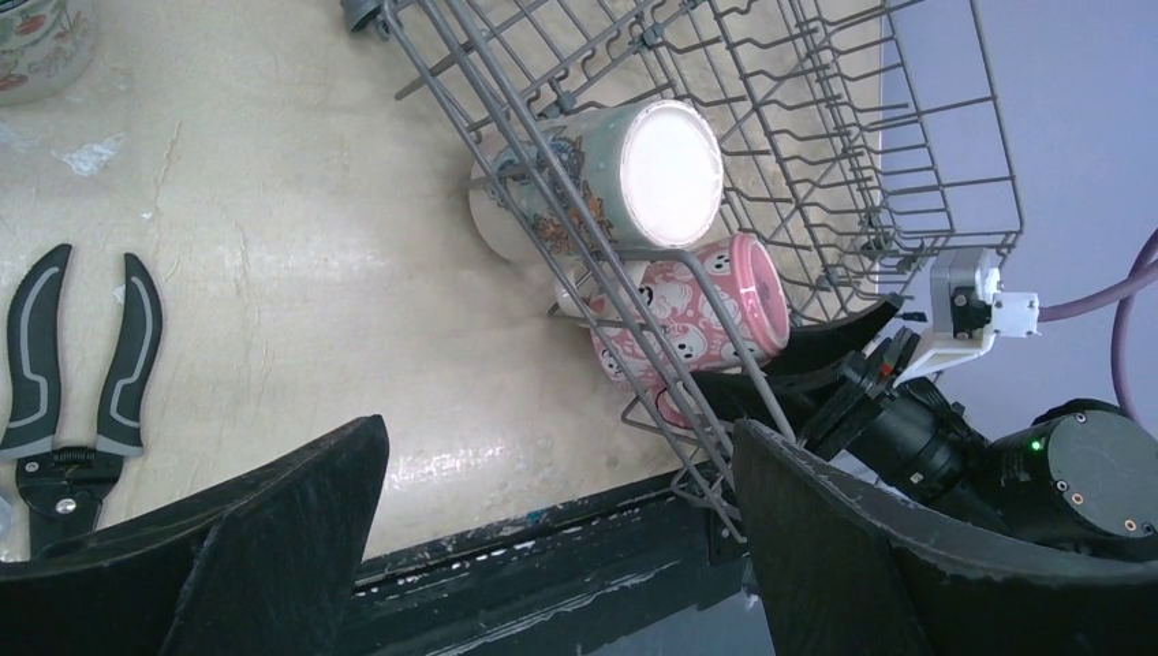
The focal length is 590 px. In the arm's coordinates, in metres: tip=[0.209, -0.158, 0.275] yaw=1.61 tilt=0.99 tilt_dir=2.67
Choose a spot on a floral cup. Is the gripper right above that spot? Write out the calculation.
Floral cup: at (34, 41)
Where the gripper would land: (312, 359)
Error right in the picture ≈ -0.116 m
Error up in the picture ≈ 0.131 m
Picture right, in the arm's axes = (cos(yaw), sin(yaw)) = (cos(1.61), sin(1.61)) = (-0.039, 0.999)
Picture up, in the arm's axes = (-sin(yaw), cos(yaw)) = (-0.999, -0.039)
Move = error right * picture right + error up * picture up = -0.116 * (-0.039, 0.999) + 0.131 * (-0.999, -0.039) = (-0.126, -0.121) m
Target = tip + move = (0.209, -0.158) + (-0.126, -0.121) = (0.083, -0.279) m
Distance to move = sqrt((-0.126)^2 + (-0.121)^2) = 0.175 m
Lined up (within 0.02 m)? 0.175 >= 0.02, so no
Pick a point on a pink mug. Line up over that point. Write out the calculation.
Pink mug: at (697, 321)
Where the gripper would land: (312, 359)
Error right in the picture ≈ 0.198 m
Error up in the picture ≈ 0.024 m
Picture right, in the arm's axes = (cos(yaw), sin(yaw)) = (cos(1.61), sin(1.61)) = (-0.039, 0.999)
Picture up, in the arm's axes = (-sin(yaw), cos(yaw)) = (-0.999, -0.039)
Move = error right * picture right + error up * picture up = 0.198 * (-0.039, 0.999) + 0.024 * (-0.999, -0.039) = (-0.032, 0.197) m
Target = tip + move = (0.209, -0.158) + (-0.032, 0.197) = (0.177, 0.039) m
Distance to move = sqrt((-0.032)^2 + 0.197^2) = 0.200 m
Lined up already (within 0.02 m)? 0.200 >= 0.02, so no
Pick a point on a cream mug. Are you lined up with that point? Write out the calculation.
Cream mug: at (615, 178)
Where the gripper would land: (312, 359)
Error right in the picture ≈ 0.097 m
Error up in the picture ≈ 0.093 m
Picture right, in the arm's axes = (cos(yaw), sin(yaw)) = (cos(1.61), sin(1.61)) = (-0.039, 0.999)
Picture up, in the arm's axes = (-sin(yaw), cos(yaw)) = (-0.999, -0.039)
Move = error right * picture right + error up * picture up = 0.097 * (-0.039, 0.999) + 0.093 * (-0.999, -0.039) = (-0.097, 0.093) m
Target = tip + move = (0.209, -0.158) + (-0.097, 0.093) = (0.112, -0.065) m
Distance to move = sqrt((-0.097)^2 + 0.093^2) = 0.134 m
Lined up (within 0.02 m)? 0.134 >= 0.02, so no
